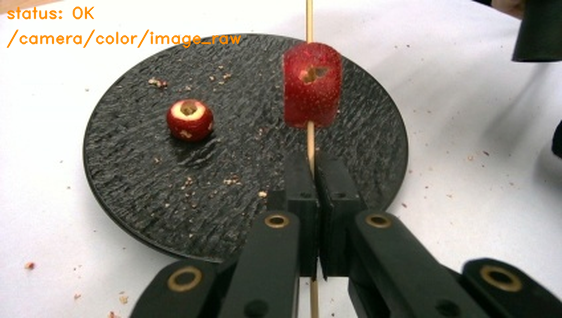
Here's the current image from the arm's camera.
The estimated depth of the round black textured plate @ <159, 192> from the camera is 16 centimetres.
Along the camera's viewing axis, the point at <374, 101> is 22 centimetres out.
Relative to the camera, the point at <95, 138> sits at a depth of 17 centimetres.
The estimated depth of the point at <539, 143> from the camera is 23 centimetres.
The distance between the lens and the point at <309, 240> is 8 centimetres.
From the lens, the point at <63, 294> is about 14 centimetres away.
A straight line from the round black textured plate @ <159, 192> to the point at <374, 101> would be 16 centimetres long.
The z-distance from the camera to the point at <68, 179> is 18 centimetres.
